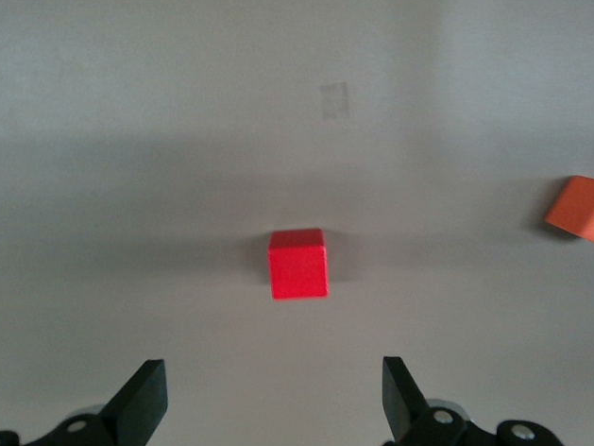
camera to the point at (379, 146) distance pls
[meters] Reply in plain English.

Looks like 0.330 m.

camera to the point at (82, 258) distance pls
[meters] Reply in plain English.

Looks like 0.359 m.

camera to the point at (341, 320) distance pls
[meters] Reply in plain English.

Looks like 0.382 m.

